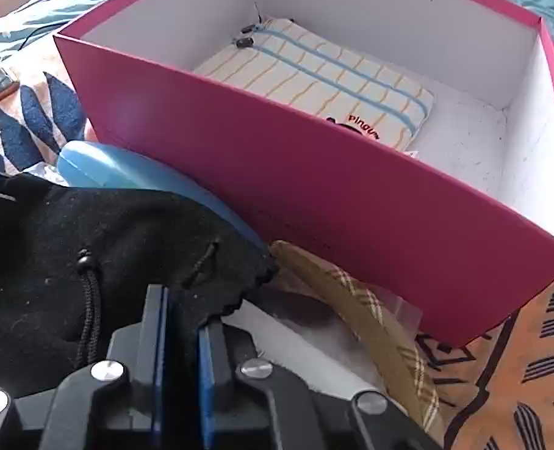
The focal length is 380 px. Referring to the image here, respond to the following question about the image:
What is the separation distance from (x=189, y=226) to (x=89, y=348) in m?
0.060

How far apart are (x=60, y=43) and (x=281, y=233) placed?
0.176 m

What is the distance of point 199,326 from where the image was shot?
9.8 cm

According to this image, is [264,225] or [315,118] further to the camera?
[264,225]

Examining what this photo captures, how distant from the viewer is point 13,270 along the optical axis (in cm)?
13.6

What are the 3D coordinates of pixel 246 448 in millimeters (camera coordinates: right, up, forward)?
(-4, -47, 69)

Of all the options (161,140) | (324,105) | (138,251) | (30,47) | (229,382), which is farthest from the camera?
(30,47)

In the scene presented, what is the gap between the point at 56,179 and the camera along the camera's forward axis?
0.694 ft

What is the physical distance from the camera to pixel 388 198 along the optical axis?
142mm

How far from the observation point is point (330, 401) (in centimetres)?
7.7

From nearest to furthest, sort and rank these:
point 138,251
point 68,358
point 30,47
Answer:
1. point 68,358
2. point 138,251
3. point 30,47

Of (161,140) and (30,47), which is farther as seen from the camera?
(30,47)

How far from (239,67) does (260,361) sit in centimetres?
27.1

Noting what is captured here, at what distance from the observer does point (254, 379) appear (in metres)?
0.077

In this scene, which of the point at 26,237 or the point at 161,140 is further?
the point at 161,140

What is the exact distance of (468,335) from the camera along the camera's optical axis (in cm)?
17.4

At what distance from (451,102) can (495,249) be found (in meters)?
0.228

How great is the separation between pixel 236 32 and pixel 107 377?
36.5 cm

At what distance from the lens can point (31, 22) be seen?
26.63 inches

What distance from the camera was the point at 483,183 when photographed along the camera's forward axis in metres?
0.255

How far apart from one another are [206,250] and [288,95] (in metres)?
0.183

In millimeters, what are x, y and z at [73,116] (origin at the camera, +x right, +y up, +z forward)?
(-178, 98, 289)

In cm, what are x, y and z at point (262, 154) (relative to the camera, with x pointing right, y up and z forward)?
(-0.6, 3.1, 16.5)
